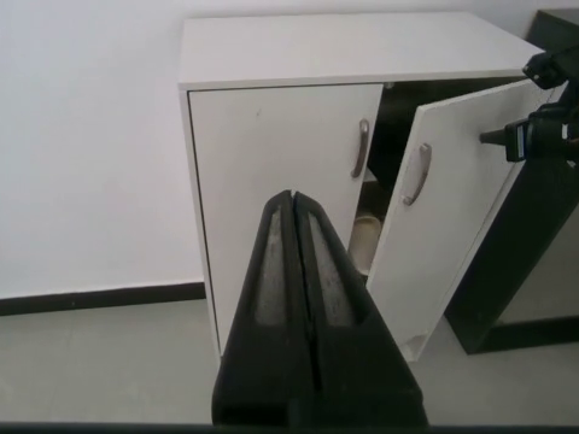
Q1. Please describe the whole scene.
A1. A white cabinet with two doors stands on a pale floor against a plain light wall, with its right door partly open. A dark gripper points into the view from the bottom, and another dark mechanical part reaches in at the right edge near the open door.

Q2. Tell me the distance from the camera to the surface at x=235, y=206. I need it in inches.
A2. 22 inches

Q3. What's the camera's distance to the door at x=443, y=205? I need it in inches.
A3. 24 inches

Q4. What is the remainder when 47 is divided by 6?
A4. The remainder is 5.

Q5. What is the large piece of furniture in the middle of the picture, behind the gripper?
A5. A white two-door cabinet.

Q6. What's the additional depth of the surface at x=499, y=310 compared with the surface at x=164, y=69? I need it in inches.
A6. 9 inches

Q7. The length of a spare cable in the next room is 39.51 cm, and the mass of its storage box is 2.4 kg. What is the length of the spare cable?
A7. The spare cable is 39.51 cm long.

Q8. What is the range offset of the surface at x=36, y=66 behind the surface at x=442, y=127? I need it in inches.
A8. 6 inches

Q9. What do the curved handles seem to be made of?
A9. They seem to be made of metal.

